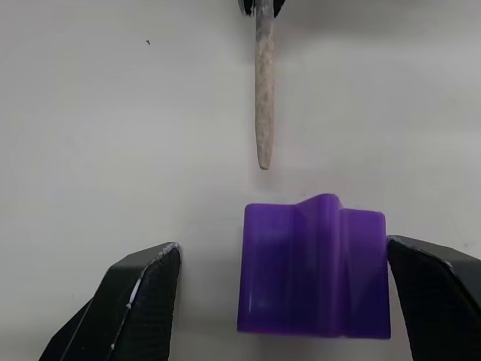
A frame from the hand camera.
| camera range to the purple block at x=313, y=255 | 8.7 cm |
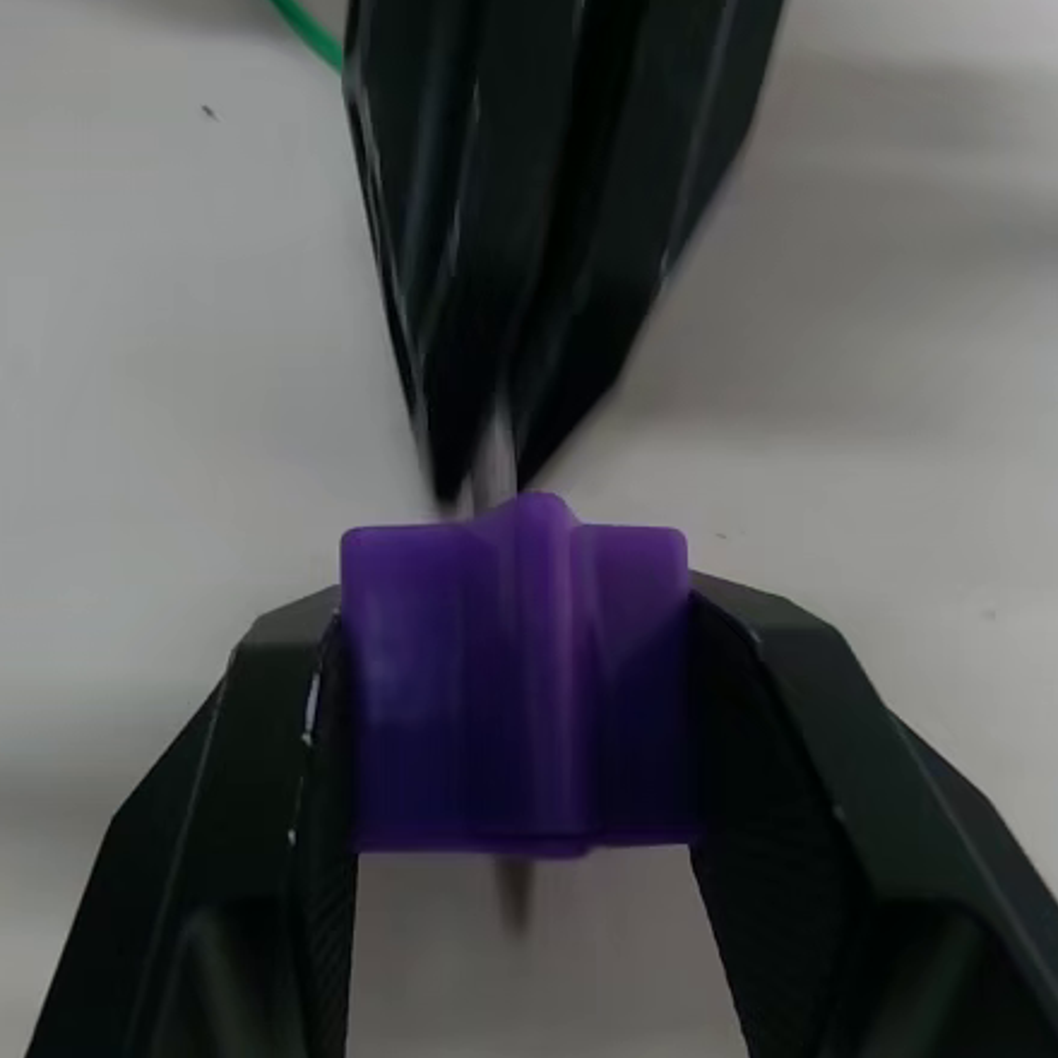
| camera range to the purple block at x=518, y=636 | 7.9 cm |
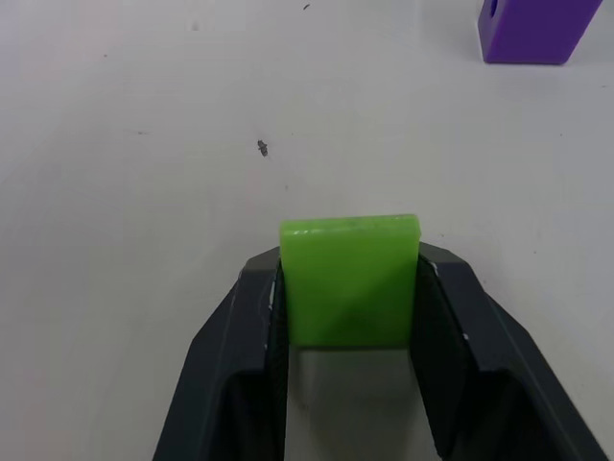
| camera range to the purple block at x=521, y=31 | 13.3 cm |
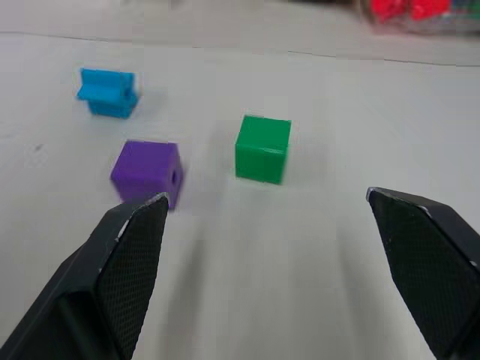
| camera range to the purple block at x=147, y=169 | 15.3 cm |
